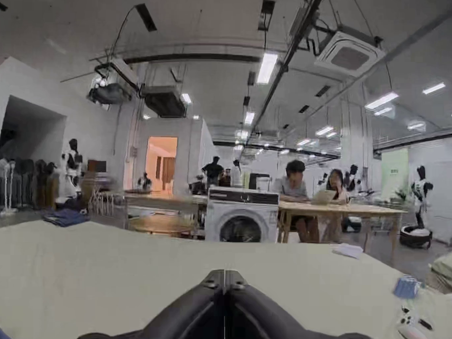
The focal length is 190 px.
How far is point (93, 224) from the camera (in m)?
0.995
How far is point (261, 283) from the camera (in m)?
0.577
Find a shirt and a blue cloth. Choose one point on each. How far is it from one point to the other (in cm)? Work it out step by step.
Shirt: pixel (282, 184), depth ≈ 233.5 cm
Blue cloth: pixel (64, 218), depth ≈ 86.2 cm
Difference across the image ≈ 173.3 cm
Depth difference = 233.5 - 86.2 = 147.3 cm
Straight-line distance = √(difference across the image² + depth difference²) = √(173.3² + 147.3²) = 227.4 cm
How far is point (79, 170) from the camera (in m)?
3.173
